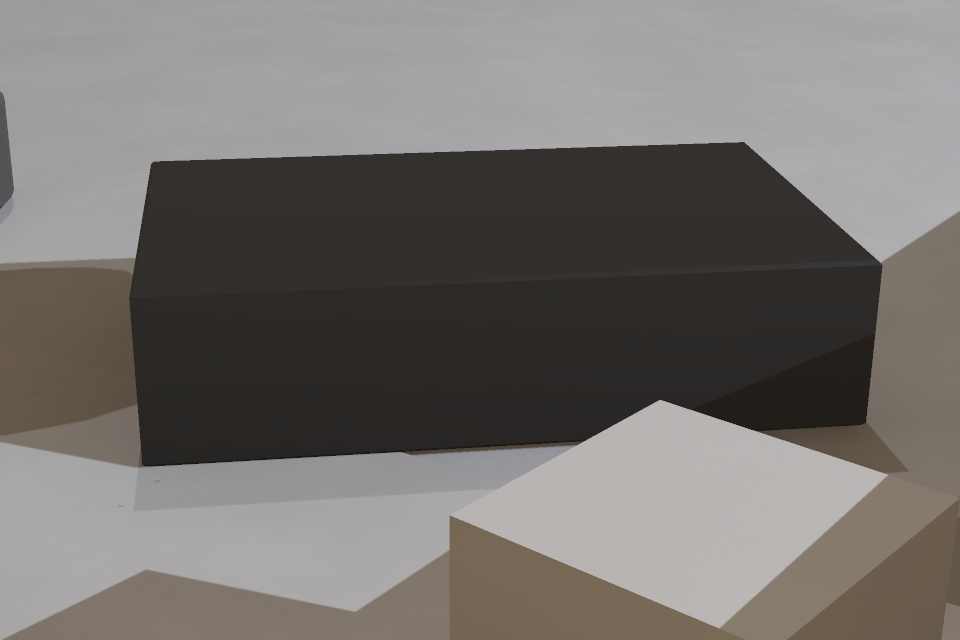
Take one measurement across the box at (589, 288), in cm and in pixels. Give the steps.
Real size ≈ 14.5 cm
Edges: (130, 315), (881, 271)
Apparent size = √((881 - 130)² + (315 - 271)²) = 752 px
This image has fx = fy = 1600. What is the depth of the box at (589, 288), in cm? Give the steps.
Distance from the camera = focal length × real size / apparent size = 1600 × 14.5 / 752 = 30.9 cm
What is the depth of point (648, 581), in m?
0.181
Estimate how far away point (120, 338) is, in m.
0.371
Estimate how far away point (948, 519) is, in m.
0.199
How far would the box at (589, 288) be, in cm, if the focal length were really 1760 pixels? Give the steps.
Distance from the camera = focal length × real size / apparent size = 1760 × 14.5 / 752 = 33.9 cm
